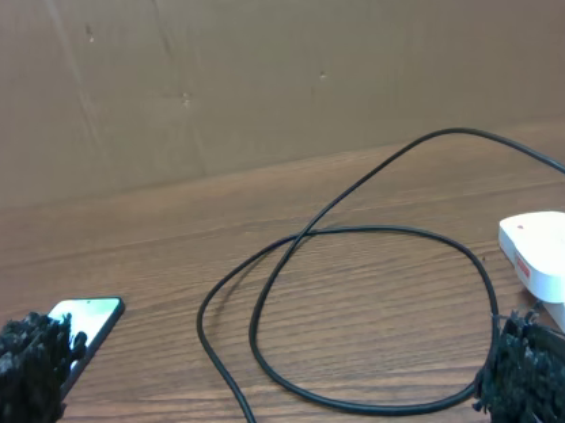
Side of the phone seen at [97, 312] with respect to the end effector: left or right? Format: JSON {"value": "left"}
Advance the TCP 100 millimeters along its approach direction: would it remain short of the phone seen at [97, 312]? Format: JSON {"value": true}
